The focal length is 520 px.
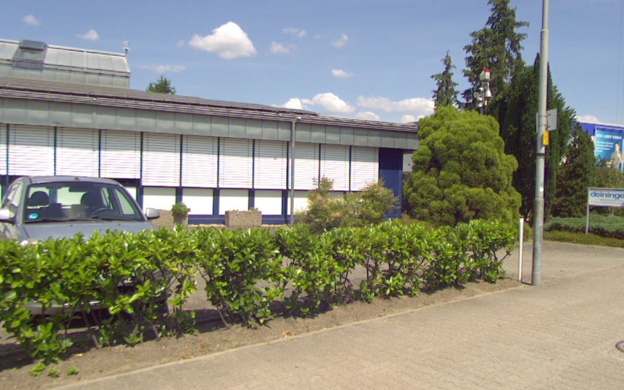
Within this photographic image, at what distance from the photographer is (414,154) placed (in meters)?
15.4

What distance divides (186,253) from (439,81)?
742 inches

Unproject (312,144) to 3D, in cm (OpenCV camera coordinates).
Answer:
(0, -156, 1689)

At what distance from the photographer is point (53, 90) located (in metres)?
13.5

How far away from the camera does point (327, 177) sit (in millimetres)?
15054

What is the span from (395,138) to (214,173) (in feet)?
20.7

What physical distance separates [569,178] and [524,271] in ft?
31.0

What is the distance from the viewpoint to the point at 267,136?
15.8 m

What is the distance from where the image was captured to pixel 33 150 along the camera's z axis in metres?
13.5

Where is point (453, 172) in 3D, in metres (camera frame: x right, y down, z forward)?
(3.93, -0.60, 14.53)

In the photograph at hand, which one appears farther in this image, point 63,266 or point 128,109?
point 128,109

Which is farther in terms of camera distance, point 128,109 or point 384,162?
point 384,162

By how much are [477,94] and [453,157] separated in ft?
12.5

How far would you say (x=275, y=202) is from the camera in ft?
54.3

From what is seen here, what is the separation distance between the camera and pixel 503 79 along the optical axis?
18.1 meters

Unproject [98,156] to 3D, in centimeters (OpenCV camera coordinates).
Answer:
(-588, -102, 1414)

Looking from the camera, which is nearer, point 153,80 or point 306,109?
point 306,109

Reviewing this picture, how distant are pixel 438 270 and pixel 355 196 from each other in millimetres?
7444

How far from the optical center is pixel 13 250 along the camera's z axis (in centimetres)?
388

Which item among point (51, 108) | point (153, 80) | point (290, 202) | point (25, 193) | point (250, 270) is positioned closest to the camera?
point (25, 193)

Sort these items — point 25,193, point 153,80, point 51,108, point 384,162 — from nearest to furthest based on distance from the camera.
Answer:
point 25,193, point 51,108, point 384,162, point 153,80

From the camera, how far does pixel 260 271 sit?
27.9 feet

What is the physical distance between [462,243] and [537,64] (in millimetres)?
11319
